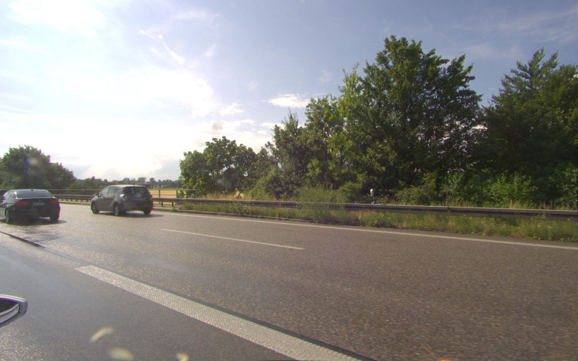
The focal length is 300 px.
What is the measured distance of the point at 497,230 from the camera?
924 cm

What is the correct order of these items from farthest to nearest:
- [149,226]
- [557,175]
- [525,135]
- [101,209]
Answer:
1. [101,209]
2. [525,135]
3. [557,175]
4. [149,226]

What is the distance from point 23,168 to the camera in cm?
5246

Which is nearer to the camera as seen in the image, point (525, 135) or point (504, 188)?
point (504, 188)

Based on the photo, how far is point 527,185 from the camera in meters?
11.2

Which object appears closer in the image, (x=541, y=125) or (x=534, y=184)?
(x=534, y=184)

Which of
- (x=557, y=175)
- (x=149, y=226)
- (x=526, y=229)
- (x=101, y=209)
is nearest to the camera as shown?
(x=526, y=229)

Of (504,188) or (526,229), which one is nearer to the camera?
(526,229)

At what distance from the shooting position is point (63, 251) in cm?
693

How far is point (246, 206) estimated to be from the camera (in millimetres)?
15625

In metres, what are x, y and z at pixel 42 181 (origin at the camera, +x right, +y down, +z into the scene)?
(-45.78, -0.86, 54.74)

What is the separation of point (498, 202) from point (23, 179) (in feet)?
236

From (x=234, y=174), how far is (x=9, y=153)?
5249 cm

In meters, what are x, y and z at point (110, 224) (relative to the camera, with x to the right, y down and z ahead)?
(-7.16, 1.48, 11.79)

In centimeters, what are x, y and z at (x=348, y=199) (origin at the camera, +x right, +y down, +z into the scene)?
(307, 67, 1528)

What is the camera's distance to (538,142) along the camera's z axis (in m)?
13.4

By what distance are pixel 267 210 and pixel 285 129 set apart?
7.61 metres

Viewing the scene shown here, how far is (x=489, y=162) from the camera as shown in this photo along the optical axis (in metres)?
14.8

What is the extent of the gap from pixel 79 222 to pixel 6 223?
276 centimetres

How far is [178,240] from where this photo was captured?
320 inches

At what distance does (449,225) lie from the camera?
10209mm

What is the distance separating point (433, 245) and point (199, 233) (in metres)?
6.74

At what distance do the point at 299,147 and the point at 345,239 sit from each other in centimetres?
1140
